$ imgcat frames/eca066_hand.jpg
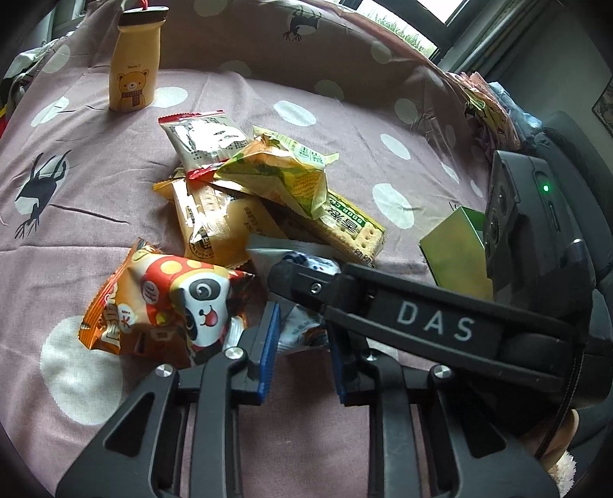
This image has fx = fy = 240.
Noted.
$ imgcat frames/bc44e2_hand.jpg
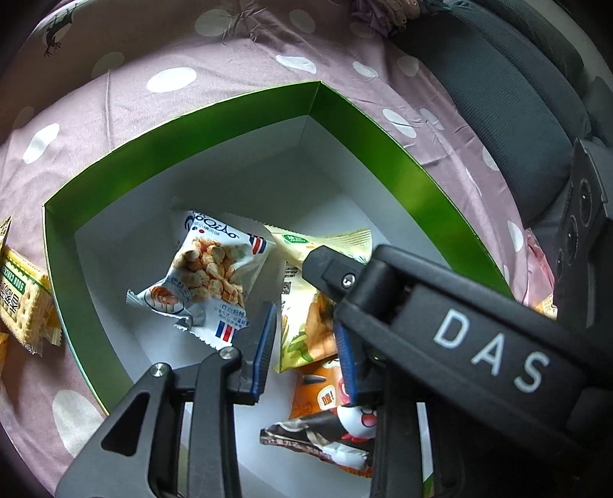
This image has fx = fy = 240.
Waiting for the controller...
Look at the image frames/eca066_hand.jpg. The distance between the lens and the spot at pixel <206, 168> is 6.0 inches.
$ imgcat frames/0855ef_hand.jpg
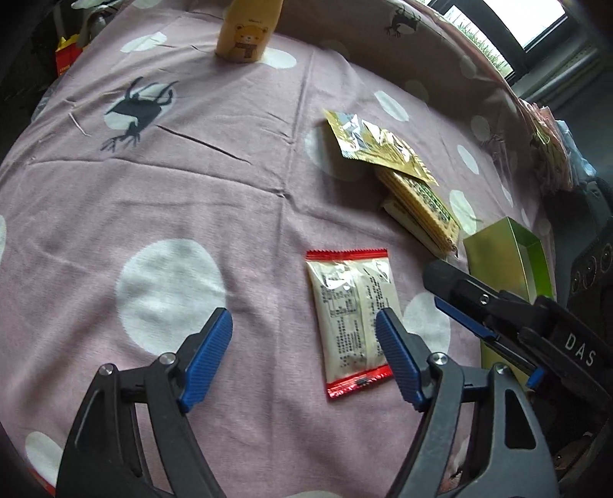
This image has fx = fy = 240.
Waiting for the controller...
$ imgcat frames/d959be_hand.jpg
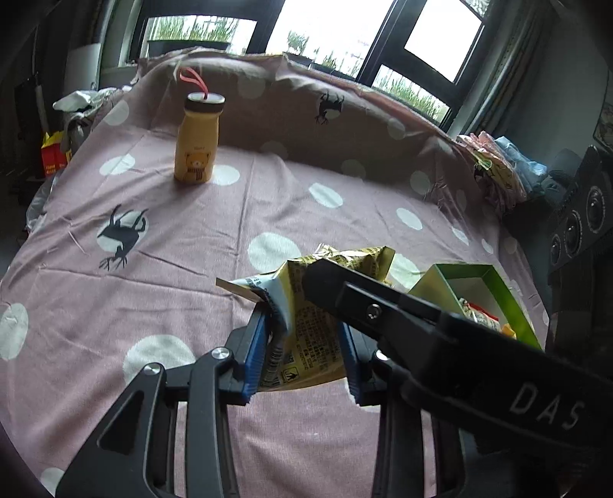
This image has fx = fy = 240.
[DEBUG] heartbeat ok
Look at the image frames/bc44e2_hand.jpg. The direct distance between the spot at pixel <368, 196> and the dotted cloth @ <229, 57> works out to 11.6 inches.
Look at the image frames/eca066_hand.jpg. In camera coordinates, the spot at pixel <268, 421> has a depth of 4.4 inches.
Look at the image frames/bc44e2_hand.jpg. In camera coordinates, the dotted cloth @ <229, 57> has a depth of 9.6 inches.
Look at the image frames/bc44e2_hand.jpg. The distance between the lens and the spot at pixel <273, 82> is 9.5 inches.
